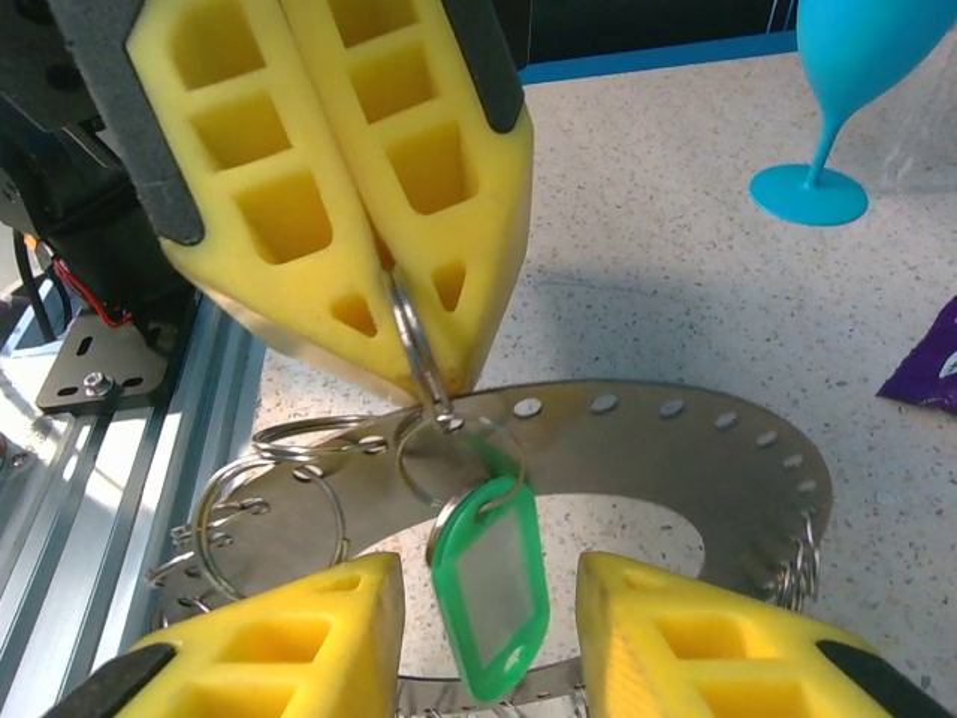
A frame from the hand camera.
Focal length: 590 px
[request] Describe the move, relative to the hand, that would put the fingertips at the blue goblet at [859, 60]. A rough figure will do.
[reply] Right by 0.20 meters; up by 0.08 meters; forward by 0.28 meters
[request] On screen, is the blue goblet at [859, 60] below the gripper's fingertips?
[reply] No
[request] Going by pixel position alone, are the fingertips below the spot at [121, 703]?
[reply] No
